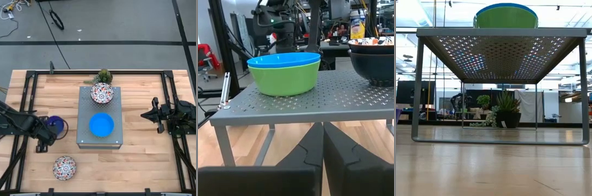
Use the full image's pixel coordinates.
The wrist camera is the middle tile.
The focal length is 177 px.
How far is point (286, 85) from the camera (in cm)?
25.2
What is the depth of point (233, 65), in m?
0.742
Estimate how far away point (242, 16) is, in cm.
408.4
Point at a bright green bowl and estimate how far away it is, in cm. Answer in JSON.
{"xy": [284, 76], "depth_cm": 24.3}
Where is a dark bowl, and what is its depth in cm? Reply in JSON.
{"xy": [387, 62], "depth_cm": 22.8}
